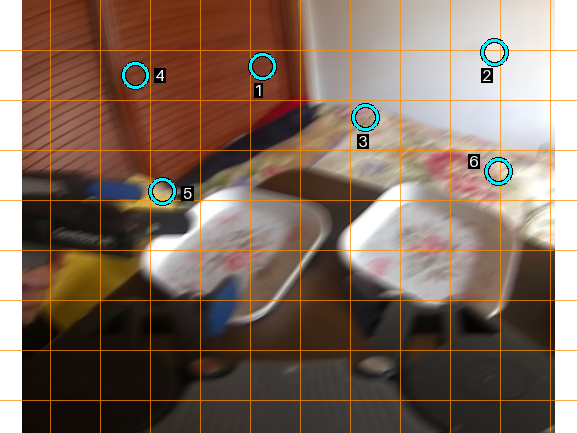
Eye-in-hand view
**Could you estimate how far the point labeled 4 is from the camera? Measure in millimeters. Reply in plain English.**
The camera is 574 mm from the point labeled 4.

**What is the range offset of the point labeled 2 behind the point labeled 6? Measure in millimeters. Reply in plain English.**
It's 363 mm deeper.

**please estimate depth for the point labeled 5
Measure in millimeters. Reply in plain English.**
It's about 526 mm away.

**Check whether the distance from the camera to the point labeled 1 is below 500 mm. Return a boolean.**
False

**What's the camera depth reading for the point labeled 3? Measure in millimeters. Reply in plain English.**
Maybe 1124 mm.

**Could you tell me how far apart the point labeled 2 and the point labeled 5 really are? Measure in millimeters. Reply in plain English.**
Around 1818 mm.

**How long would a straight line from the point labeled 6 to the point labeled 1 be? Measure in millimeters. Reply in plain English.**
Somewhere around 908 mm.

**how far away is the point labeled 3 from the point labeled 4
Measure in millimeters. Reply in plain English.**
Roughly 892 mm.

